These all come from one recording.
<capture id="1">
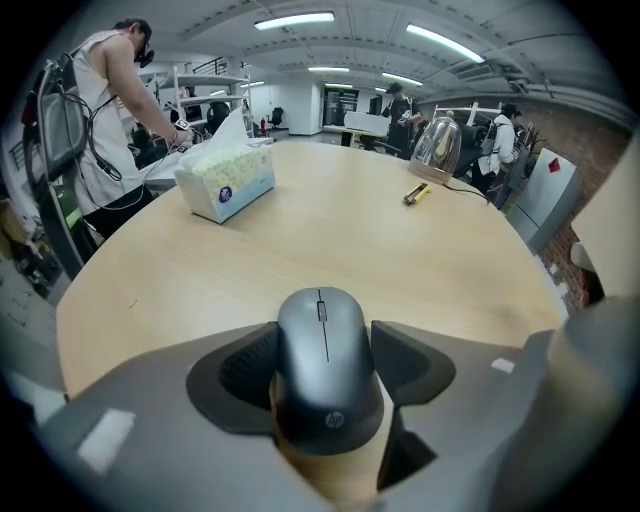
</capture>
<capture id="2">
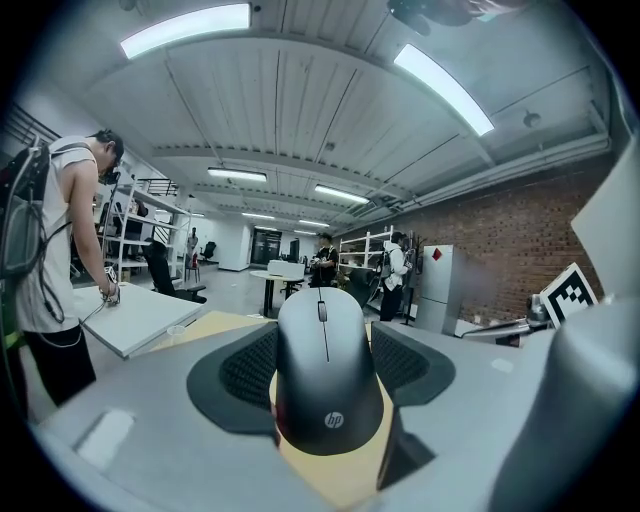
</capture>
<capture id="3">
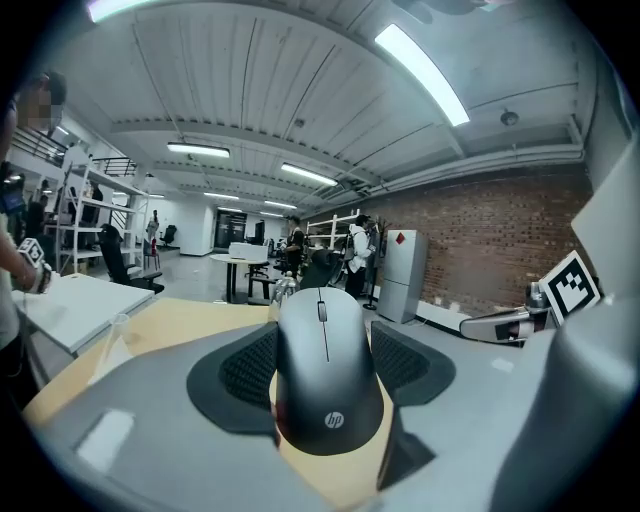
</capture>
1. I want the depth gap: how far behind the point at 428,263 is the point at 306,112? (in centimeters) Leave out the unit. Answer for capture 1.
427.1
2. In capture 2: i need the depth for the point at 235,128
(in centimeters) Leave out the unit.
167.4
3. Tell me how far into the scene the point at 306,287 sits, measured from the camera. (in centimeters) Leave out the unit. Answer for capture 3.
127.8
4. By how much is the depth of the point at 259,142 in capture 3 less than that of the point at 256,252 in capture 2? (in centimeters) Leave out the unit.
298.3
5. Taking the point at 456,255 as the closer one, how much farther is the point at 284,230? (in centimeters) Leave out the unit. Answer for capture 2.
330.2
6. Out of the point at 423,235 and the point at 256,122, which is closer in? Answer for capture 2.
point at 256,122
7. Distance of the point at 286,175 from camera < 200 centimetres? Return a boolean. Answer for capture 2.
false
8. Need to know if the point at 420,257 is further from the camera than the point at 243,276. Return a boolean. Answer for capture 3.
false
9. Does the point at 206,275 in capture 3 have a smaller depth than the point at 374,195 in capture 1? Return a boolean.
false
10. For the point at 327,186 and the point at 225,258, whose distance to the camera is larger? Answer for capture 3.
point at 327,186
